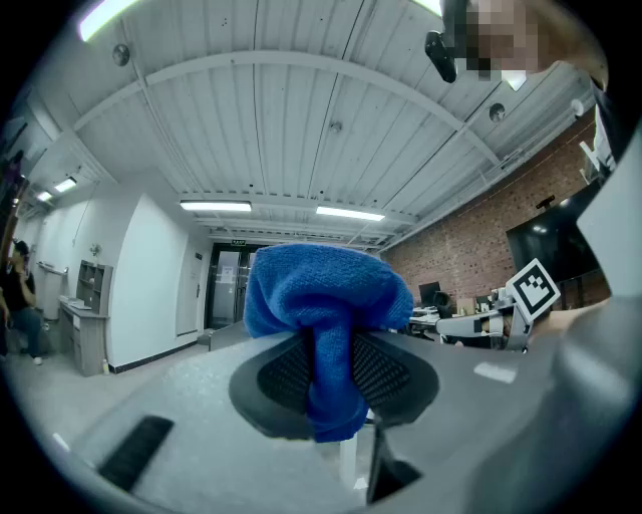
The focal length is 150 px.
**Question:** pixel <296, 122> vs pixel <205, 235>, which is further away
**Answer:** Pixel <205, 235>

**Question:** pixel <360, 220> vs pixel <326, 149>, which is further away
**Answer:** Pixel <360, 220>

**Question:** pixel <460, 223> vs pixel <404, 124>, which is further away
**Answer:** Pixel <460, 223>

**Question:** Is pixel <238, 276> less than 5.4 ft away from where the picture was taken?
**Answer:** No

**Question:** Not the pixel distance, the real one: how far is pixel <205, 235> from pixel <404, 124>? Round it.
**Answer:** Approx. 15 ft

